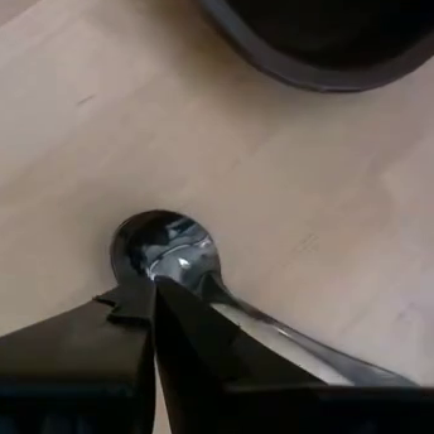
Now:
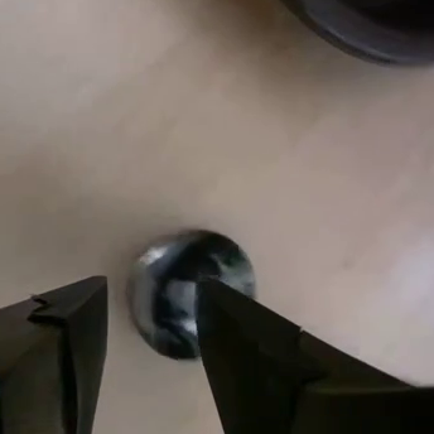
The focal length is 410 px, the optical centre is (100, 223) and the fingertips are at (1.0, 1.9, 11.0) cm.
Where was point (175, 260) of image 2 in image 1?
[145, 230]
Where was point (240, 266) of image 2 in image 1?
[205, 242]
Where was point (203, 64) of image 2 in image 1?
[175, 93]
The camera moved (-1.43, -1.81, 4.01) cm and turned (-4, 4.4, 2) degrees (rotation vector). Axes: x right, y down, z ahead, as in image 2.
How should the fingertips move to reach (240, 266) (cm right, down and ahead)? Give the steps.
Same point in image 1: (205, 242)
Lens distortion: small
Corrected for the turn = (205, 242) rotated by (4, -4.4, -2) degrees = (172, 210)
Disparity in x = 172 - 240 = -68 px
Pixels from centre = 172 - 100 = 72 px
Depth = (focal length * move right - pixels from centre * move ahead) / disparity = (410 * (-1.43) - 72 * 4.01) / (-68) = (-586.3 - 288.72) / (-68) = -875.02 / (-68) = 12.9 cm
Right of the camera = (x - centre x) * depth / focal length = (240 - 100) * 12.9 / 410 = 4.4 cm
Down from the camera = (y - centre y) * depth / focal length = (266 - 223) * 12.9 / 410 = 1.4 cm
From the fingertips = (right, down, depth) - fingertips = (4.4, 1.4, 12.9) - (1.0, 1.9, 11.0) = (3.4, -0.5, 1.9) cm
Would closing now pinch that exact spot? no
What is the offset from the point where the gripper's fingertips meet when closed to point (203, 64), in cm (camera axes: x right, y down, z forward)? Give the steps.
Same point in image 1: (175, 93)
Lens distortion: small
Corrected for the turn = (175, 93) rotated by (4, -4.4, -2) degrees = (139, 60)
Disparity in x = 139 - 203 = -64 px
Pixels from centre = 139 - 100 = 39 px
Depth = (focal length * move right - pixels from centre * move ahead) / disparity = (410 * (-1.43) - 39 * 4.01) / (-64) = (-586.3 - 156.39) / (-64) = -742.69 / (-64) = 11.6 cm
Right of the camera = (x - centre x) * depth / focal length = (203 - 100) * 11.6 / 410 = 2.9 cm
Down from the camera = (y - centre y) * depth / focal length = (64 - 223) * 11.6 / 410 = -4.5 cm
From the fingertips = (right, down, depth) - fingertips = (2.9, -4.5, 11.6) - (1.0, 1.9, 11.0) = (1.9, -6.4, 0.6) cm
Would closing now pinch that exact spot? no
